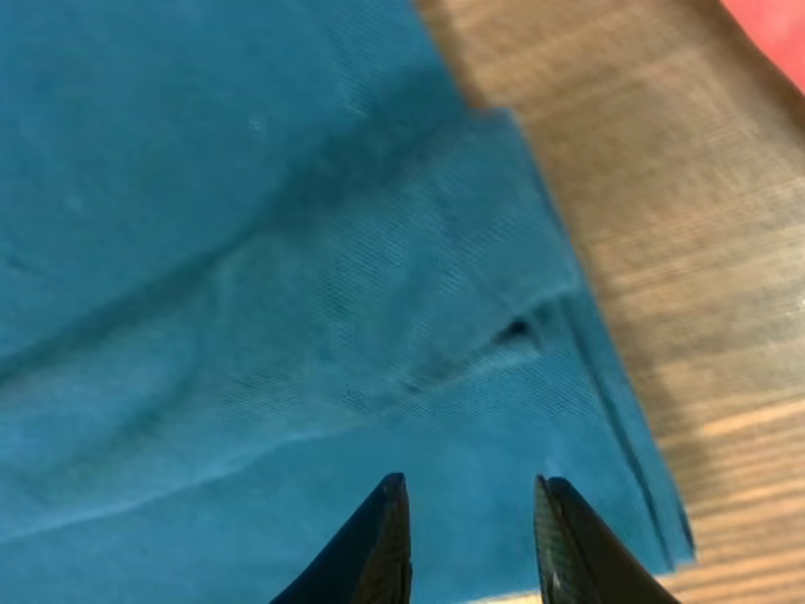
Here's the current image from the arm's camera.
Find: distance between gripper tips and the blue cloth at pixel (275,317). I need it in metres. The blue cloth is 0.074 m away.
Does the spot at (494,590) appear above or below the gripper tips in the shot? In the shot, the spot at (494,590) is below the gripper tips.
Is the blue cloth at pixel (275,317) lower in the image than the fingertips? No.
